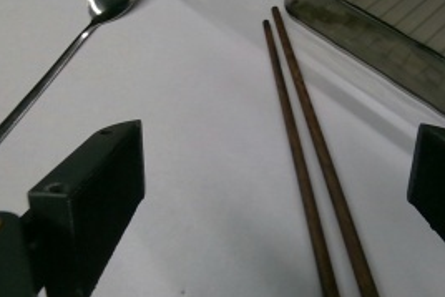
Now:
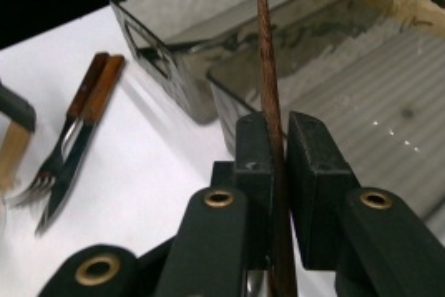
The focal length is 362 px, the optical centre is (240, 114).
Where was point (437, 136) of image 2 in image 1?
out of view
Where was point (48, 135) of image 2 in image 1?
out of view
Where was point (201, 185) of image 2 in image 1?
out of view
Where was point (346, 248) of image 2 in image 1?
on the gripper
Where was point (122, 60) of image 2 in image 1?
out of view
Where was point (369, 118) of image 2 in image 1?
out of view
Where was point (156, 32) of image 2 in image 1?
out of view
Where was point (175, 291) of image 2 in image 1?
on the gripper
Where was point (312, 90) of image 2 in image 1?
out of view
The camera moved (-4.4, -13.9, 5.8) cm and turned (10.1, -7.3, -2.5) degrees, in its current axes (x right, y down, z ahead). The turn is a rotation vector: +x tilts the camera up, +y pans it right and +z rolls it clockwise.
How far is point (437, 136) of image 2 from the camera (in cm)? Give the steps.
Same point in image 1: out of view, so can't triangulate
Estimated depth ≈ 26.7 cm
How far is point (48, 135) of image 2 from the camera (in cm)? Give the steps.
Same point in image 1: out of view, so can't triangulate
Estimated depth ≈ 33.0 cm
